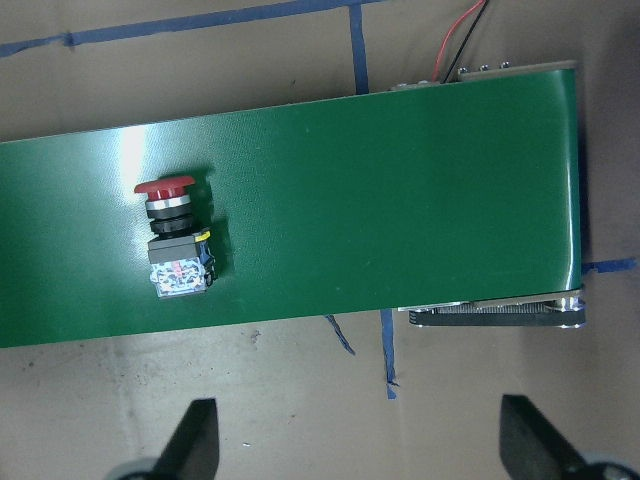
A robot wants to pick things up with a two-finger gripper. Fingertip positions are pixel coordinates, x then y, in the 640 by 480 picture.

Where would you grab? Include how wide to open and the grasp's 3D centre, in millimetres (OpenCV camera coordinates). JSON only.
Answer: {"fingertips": [[140, 243], [221, 227]], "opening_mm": 60, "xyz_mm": [-100, -3, 328]}

